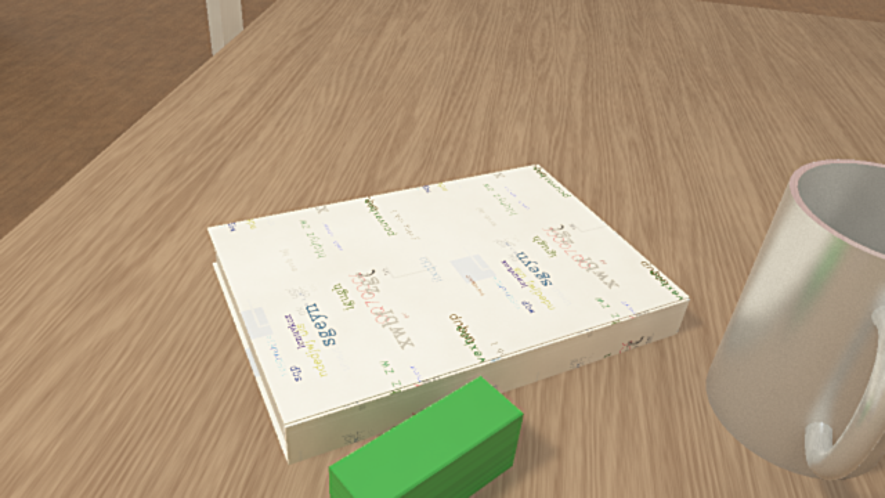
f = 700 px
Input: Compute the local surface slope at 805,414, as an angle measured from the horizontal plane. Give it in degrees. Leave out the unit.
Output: 90
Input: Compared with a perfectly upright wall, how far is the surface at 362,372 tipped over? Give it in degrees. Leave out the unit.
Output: 90
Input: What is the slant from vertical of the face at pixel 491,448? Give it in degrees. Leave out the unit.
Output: 0
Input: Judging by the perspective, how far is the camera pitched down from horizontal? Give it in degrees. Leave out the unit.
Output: 36
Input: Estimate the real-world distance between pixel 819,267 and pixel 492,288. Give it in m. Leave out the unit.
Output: 0.15
